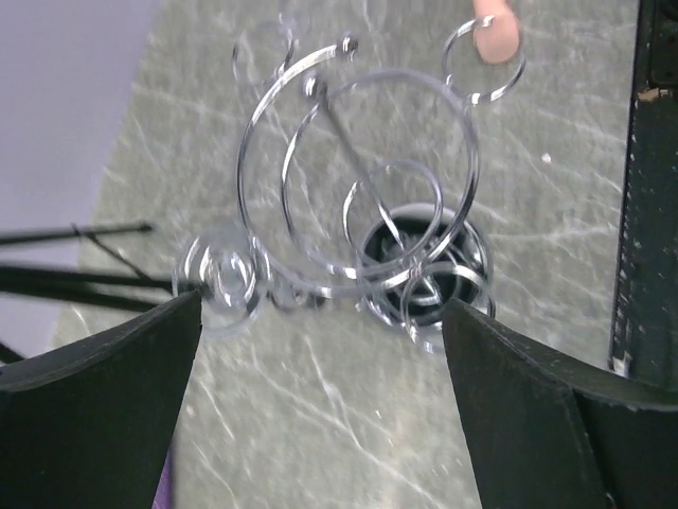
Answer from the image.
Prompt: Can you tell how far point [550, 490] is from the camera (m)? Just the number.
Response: 0.075

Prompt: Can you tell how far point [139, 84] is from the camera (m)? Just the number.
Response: 0.673

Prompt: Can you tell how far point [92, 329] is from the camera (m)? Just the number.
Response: 0.582

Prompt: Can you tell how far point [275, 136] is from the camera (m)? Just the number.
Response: 0.561

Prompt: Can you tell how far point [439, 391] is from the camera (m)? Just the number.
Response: 0.420

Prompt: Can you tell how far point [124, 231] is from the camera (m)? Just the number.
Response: 0.574

